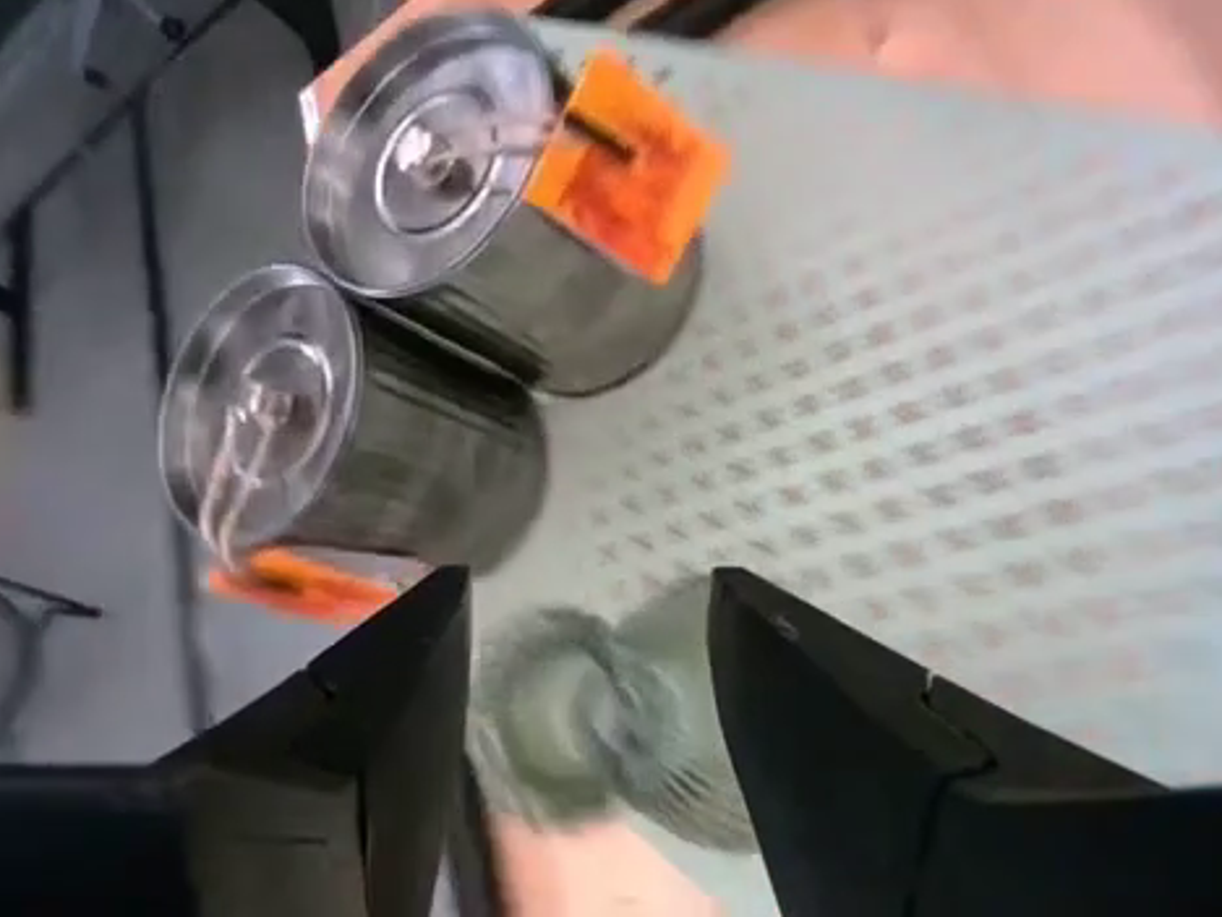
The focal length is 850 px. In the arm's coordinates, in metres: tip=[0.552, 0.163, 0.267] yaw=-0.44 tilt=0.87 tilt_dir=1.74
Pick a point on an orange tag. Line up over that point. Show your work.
Orange tag: pixel (633, 199)
Spot straight below the gripper: (841, 669)
Error right in the picture ≈ -0.016 m
Error up in the picture ≈ 0.103 m
Picture right, in the arm's axes = (cos(yaw), sin(yaw)) = (cos(-0.44), sin(-0.44)) = (0.905, -0.426)
Picture up, in the arm's axes = (-sin(yaw), cos(yaw)) = (0.426, 0.905)
Move = error right × picture right + error up × picture up = -0.016 × (0.905, -0.426) + 0.103 × (0.426, 0.905) = (0.029, 0.100) m
Goal = tip + move = (0.552, 0.163) + (0.029, 0.100) = (0.581, 0.263) m
Length of the move = √(0.029² + 0.100²) = 0.104 m
Lined up before moving (within 0.02 m)? 0.104 ≥ 0.02, so no
